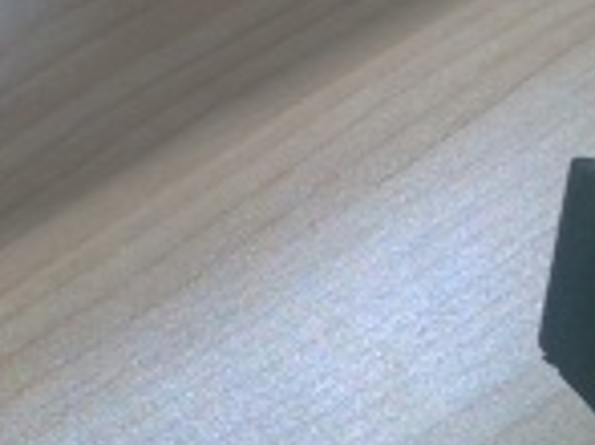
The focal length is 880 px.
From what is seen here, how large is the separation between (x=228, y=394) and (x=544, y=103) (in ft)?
0.271

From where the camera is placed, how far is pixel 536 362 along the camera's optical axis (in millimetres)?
144

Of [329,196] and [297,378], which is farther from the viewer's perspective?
[329,196]

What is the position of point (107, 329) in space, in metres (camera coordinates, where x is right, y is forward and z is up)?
(-0.031, 0.142, -0.018)

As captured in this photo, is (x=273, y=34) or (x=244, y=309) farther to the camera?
(x=273, y=34)

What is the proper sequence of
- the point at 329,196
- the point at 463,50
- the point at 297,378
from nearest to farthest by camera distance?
the point at 297,378 < the point at 329,196 < the point at 463,50

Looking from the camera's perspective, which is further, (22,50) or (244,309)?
(22,50)

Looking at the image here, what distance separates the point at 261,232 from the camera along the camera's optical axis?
155 mm

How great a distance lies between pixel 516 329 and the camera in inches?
5.79

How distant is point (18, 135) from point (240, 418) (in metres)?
0.071

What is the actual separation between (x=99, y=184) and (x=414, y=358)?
2.43 inches

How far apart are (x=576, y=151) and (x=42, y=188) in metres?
0.096

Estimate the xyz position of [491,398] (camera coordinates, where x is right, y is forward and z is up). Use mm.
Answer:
(27, 140, -25)

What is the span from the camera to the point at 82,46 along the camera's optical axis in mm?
180

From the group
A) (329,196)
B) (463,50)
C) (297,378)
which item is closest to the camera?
(297,378)

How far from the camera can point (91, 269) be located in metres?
0.149

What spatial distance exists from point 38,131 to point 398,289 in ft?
0.239

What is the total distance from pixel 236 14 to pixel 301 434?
0.093 metres

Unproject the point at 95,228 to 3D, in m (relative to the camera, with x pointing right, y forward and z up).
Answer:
(-0.036, 0.153, -0.001)

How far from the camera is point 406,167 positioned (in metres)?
0.165

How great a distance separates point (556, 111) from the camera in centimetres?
17.5

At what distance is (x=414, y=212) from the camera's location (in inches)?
6.27

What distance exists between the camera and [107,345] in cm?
14.0
